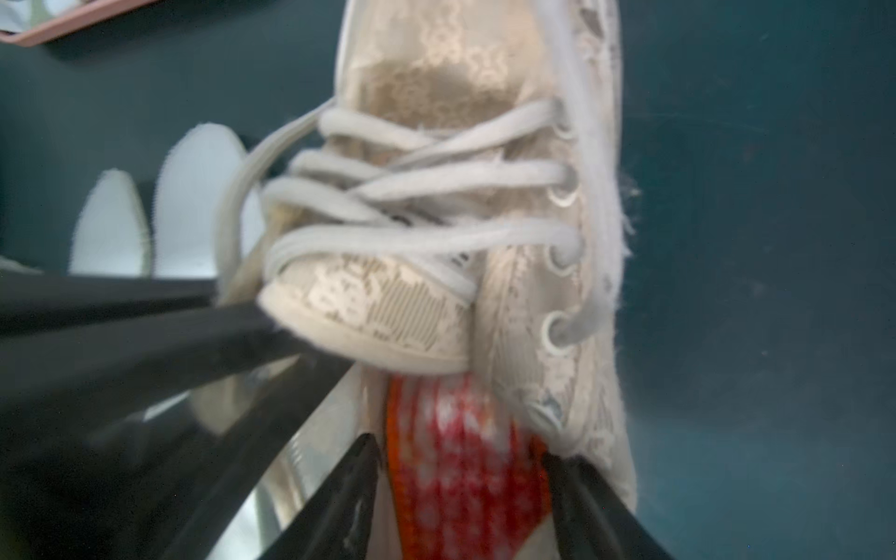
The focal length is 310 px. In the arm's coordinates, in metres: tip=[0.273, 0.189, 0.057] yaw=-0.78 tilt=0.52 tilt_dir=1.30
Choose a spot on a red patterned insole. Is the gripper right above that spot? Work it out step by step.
Red patterned insole: at (465, 460)
Where the gripper would land: (454, 454)
Error right in the image: about 0.004 m
Error up in the image: about 0.003 m
Image right, in the arm's axes = (cos(yaw), sin(yaw)) = (cos(-0.78), sin(-0.78)) = (0.711, -0.703)
Image up, in the arm's axes = (-sin(yaw), cos(yaw)) = (0.703, 0.711)
Move = error right * image right + error up * image up = 0.004 * (0.711, -0.703) + 0.003 * (0.703, 0.711) = (0.005, -0.001) m
New position = tip + move = (0.273, 0.189) + (0.005, -0.001) = (0.278, 0.188) m
Distance to move = sqrt(0.005^2 + (-0.001)^2) = 0.005 m
Lined up (within 0.02 m)? 0.005 < 0.02, so yes
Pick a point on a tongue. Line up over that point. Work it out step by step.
Tongue: at (369, 316)
Where the gripper would land: (454, 454)
Error right in the image: about -0.009 m
Error up in the image: about 0.043 m
Image right, in the arm's axes = (cos(yaw), sin(yaw)) = (cos(-0.78), sin(-0.78)) = (0.711, -0.703)
Image up, in the arm's axes = (-sin(yaw), cos(yaw)) = (0.703, 0.711)
Move = error right * image right + error up * image up = -0.009 * (0.711, -0.703) + 0.043 * (0.703, 0.711) = (0.024, 0.037) m
New position = tip + move = (0.273, 0.189) + (0.024, 0.037) = (0.297, 0.226) m
Distance to move = sqrt(0.024^2 + 0.037^2) = 0.044 m
Already lined up (within 0.02 m)? 0.044 >= 0.02, so no
